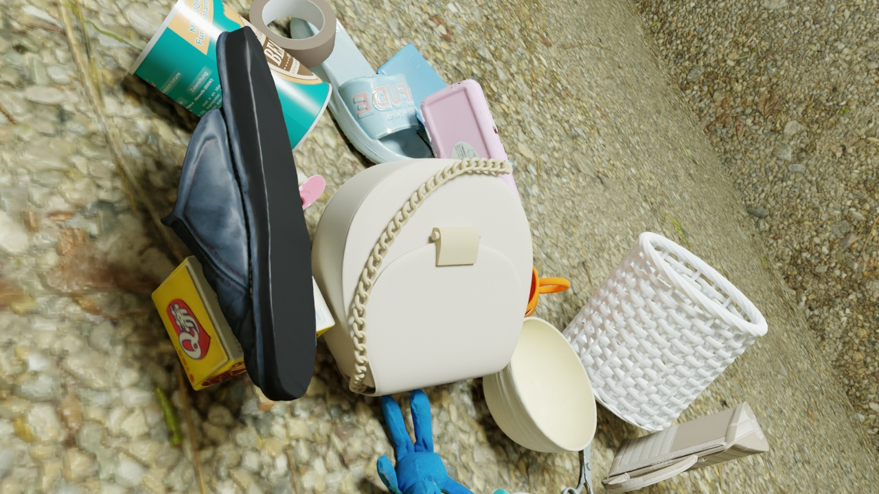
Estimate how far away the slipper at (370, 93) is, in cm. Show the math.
Edges: (290, 20), (433, 157)
Real size across the line of sight: about 23.6 cm
Size in pixels = sqrt((433 - 290)^2 + (157 - 20)^2) = 198 px
Focal length: about 630 px
Distance = focal length * real size / size in pixels = 630 * 23.6 / 198 = 75.1 cm
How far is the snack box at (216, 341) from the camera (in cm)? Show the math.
Edges: (173, 347), (314, 280)
Real size across the line of sight: about 12.1 cm
Size in pixels = sqrt((314 - 173)^2 + (347 - 280)^2) = 156 px
Distance = focal length * real size / size in pixels = 630 * 12.1 / 156 = 48.9 cm
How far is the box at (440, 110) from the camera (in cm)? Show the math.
Edges: (410, 44), (490, 158)
Real size across the line of sight: about 20.1 cm
Size in pixels = sqrt((490 - 410)^2 + (158 - 44)^2) = 139 px
Distance = focal length * real size / size in pixels = 630 * 20.1 / 139 = 91.1 cm
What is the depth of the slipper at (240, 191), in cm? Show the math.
Edges: (221, 35), (292, 401)
Real size across the line of sight: about 26.0 cm
Size in pixels = sqrt((292 - 221)^2 + (401 - 35)^2) = 373 px
Distance = focal length * real size / size in pixels = 630 * 26.0 / 373 = 43.9 cm
